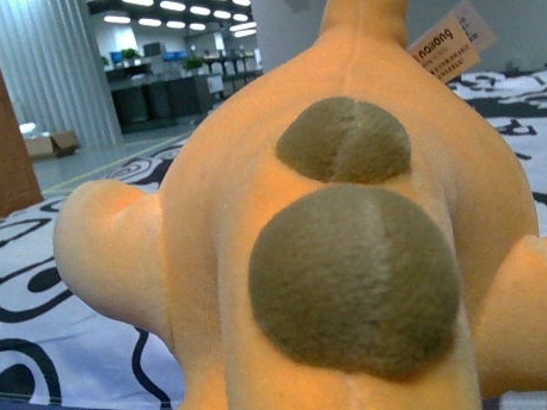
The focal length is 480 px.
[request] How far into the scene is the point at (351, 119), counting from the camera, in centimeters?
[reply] 6.7 cm
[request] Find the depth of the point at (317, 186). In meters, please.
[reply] 0.065 m
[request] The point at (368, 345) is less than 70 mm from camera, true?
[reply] Yes
